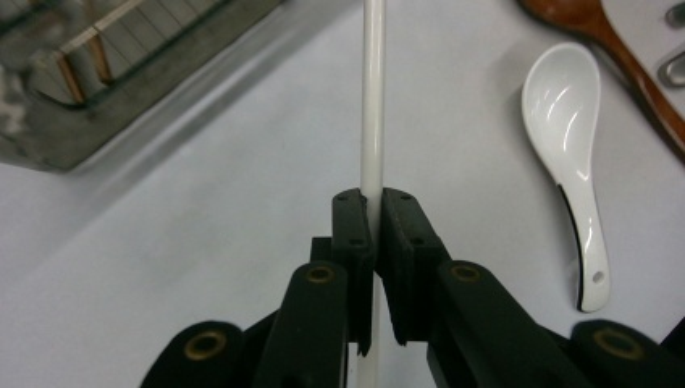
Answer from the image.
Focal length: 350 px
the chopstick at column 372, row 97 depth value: 0.085 metres
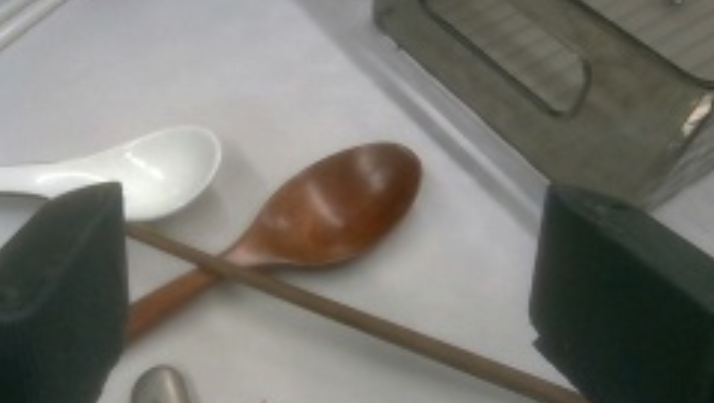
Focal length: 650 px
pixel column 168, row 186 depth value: 0.236 metres
